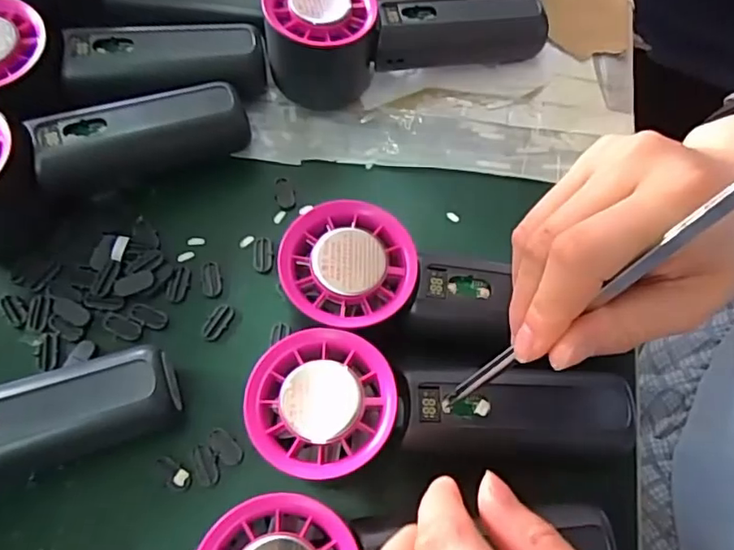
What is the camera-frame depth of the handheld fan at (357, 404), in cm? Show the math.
Opposite edges: (244, 404), (633, 404)
True size across the view ≈ 16.3 cm
Apparent size = 633 − 244 = 389 px
Focal length ≈ 590 px
Depth = focal length × true size / apparent size = 590 × 16.3 / 389 = 24.7 cm
